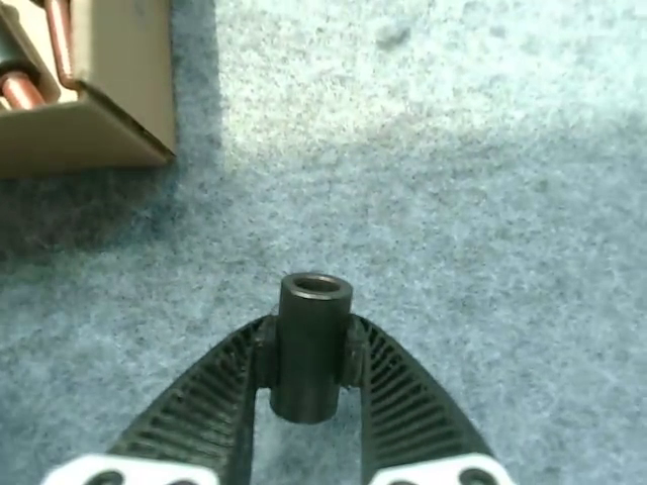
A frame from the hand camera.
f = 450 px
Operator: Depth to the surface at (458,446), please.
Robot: 0.08 m
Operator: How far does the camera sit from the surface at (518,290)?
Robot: 0.14 m
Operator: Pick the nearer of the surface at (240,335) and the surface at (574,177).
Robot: the surface at (240,335)
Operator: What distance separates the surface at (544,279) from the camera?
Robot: 0.14 m
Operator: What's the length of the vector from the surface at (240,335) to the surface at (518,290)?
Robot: 0.09 m
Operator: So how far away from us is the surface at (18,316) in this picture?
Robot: 0.15 m
